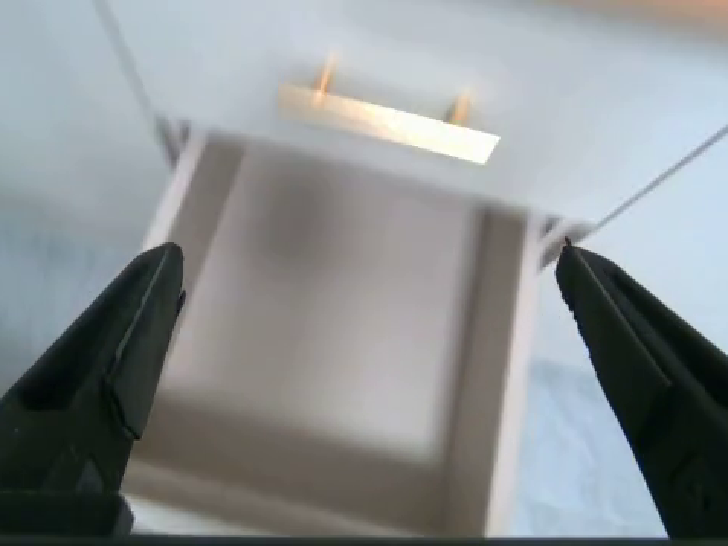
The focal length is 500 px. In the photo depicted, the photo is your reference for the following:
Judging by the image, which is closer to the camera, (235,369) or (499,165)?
(499,165)

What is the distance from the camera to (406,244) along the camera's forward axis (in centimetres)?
62.4

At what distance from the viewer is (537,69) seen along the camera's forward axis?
25.1 cm

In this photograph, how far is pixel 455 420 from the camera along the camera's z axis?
0.571m

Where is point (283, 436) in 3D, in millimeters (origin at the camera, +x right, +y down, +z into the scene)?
(-91, 185, 551)

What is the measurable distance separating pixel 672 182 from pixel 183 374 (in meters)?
0.489

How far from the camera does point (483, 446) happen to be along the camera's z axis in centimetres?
47.0

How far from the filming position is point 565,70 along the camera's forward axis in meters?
0.249

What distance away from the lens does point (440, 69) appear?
0.266 meters

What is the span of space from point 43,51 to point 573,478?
973 millimetres

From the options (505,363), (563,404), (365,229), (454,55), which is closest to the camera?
(454,55)

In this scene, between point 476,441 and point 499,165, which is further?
point 476,441

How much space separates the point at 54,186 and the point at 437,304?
18.35 inches

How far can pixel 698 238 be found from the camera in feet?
1.191

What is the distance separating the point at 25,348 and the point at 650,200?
99.1 cm

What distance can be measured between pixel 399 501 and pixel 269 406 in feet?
0.578

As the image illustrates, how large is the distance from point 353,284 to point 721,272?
0.358 metres

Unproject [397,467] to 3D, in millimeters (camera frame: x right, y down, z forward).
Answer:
(37, 217, 553)

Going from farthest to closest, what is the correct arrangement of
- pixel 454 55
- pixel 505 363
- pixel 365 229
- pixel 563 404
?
pixel 563 404
pixel 365 229
pixel 505 363
pixel 454 55

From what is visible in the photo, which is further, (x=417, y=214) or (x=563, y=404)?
(x=563, y=404)

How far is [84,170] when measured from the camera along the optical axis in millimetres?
480

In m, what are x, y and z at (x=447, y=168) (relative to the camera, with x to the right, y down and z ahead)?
(0.058, -0.073, 0.351)

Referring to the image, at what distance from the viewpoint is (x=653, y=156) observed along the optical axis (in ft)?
0.961
